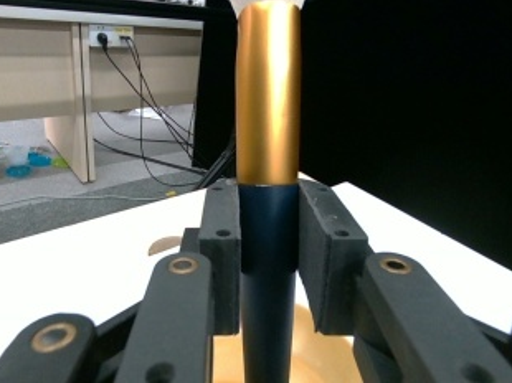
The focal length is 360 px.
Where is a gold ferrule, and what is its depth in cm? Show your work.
Location: (268, 63)
Edges: (237, 92), (299, 92)
Size in pixels = 299 - 237 = 62 px
Real size ~ 1.5 cm
Depth = focal length * real size / size in pixels = 360 * 1.5 / 62 = 8.7 cm
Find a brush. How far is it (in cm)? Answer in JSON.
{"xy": [268, 7], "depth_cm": 8.4}
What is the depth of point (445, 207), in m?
0.839
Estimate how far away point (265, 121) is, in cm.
8.6
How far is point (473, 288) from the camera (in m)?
0.324
